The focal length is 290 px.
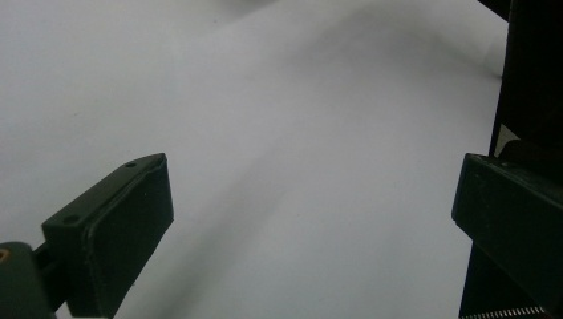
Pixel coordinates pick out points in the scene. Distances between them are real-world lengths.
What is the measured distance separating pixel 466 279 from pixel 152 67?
0.834 feet

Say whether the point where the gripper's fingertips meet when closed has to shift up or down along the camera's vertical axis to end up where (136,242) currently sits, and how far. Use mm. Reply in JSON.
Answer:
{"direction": "down", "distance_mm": 19}

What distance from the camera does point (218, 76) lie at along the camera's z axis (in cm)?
20.6

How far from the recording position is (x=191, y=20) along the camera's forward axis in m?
0.226

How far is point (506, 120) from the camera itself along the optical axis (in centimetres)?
32.5

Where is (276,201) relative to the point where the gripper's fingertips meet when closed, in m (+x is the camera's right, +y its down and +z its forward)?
(-0.013, 0.023, 0.061)

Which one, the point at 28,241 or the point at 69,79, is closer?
the point at 28,241

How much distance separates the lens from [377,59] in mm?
286

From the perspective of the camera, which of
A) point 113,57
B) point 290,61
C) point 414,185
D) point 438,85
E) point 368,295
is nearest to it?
point 368,295

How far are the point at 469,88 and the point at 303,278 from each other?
0.295 metres

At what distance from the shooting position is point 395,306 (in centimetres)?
16.5

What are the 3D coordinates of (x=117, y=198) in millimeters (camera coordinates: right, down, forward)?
(-37, 9, 64)

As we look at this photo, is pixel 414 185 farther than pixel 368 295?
Yes

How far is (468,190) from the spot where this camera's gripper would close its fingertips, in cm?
5.4

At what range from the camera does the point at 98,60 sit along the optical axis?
0.180 meters

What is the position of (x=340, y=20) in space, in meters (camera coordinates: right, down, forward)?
(0.062, -0.145, 0.299)

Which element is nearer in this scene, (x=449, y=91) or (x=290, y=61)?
(x=290, y=61)

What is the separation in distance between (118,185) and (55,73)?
5.68 inches

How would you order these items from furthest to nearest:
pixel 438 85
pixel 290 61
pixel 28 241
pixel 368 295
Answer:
pixel 438 85 > pixel 290 61 > pixel 368 295 > pixel 28 241

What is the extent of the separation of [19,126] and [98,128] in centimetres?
3.4

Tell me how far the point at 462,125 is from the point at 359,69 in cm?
11.7

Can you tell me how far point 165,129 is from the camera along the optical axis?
171 mm

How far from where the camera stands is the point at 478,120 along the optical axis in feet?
0.966

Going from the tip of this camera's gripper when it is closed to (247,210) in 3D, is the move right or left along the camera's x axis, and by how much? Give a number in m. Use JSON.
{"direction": "left", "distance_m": 0.029}

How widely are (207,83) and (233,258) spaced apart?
0.391ft

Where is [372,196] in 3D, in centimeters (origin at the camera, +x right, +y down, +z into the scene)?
(6.3, 2.5, 20.0)

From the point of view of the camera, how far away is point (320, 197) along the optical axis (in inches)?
7.27
